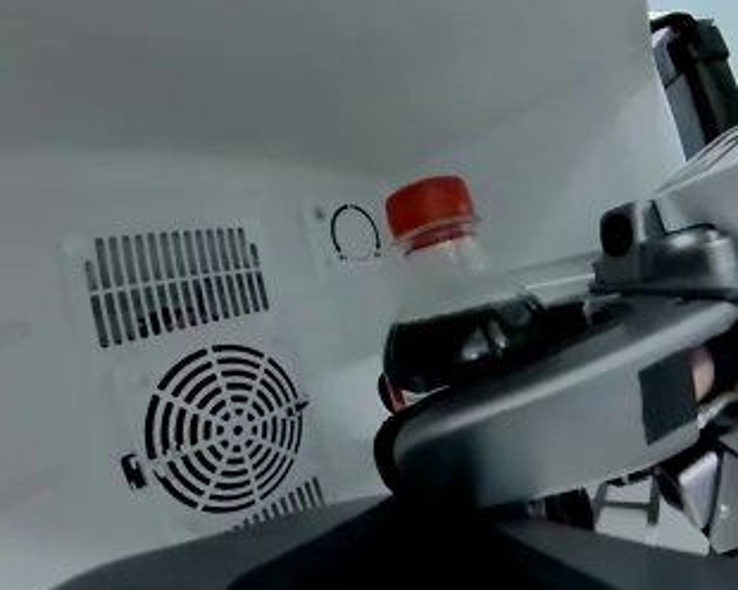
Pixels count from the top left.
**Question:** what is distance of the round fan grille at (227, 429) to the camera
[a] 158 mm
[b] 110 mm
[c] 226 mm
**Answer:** a

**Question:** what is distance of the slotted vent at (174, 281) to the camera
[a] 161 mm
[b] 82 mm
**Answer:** a

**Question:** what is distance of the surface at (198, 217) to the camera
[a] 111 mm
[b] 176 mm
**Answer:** b

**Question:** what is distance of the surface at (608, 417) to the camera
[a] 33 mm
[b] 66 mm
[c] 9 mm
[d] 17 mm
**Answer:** b

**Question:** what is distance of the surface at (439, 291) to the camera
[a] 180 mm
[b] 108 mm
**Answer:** b

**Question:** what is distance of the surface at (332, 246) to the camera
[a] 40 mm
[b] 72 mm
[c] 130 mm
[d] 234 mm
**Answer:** d

